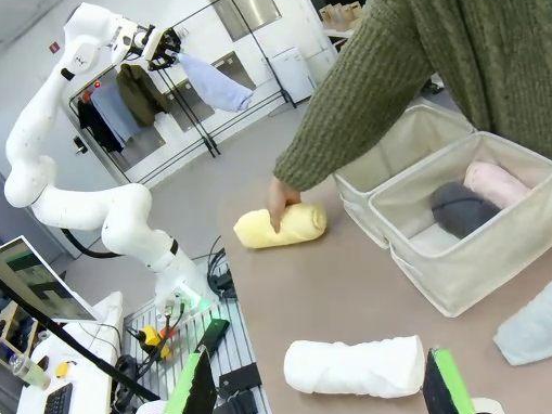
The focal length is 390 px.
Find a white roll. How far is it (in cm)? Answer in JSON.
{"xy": [388, 367], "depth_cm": 51.6}
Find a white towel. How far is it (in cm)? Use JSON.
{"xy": [221, 92], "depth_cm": 95.0}
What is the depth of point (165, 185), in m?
4.269
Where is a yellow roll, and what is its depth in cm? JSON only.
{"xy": [304, 222], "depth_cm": 86.4}
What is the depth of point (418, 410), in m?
0.532
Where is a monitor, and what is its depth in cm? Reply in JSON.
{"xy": [14, 262], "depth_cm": 94.3}
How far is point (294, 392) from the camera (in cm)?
64.9
